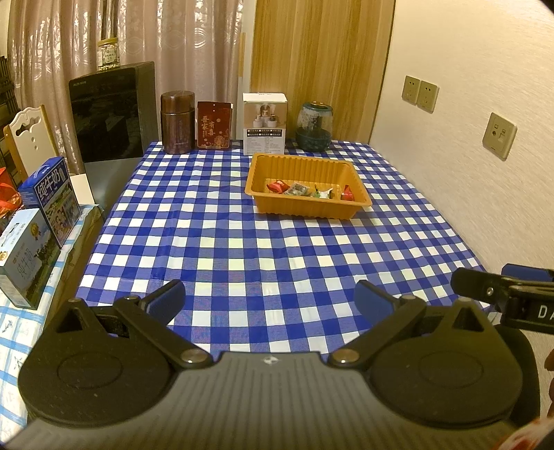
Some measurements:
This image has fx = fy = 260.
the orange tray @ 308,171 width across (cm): 27.5
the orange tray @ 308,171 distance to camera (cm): 69.3
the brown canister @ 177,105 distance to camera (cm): 69.0
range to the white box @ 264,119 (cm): 74.7
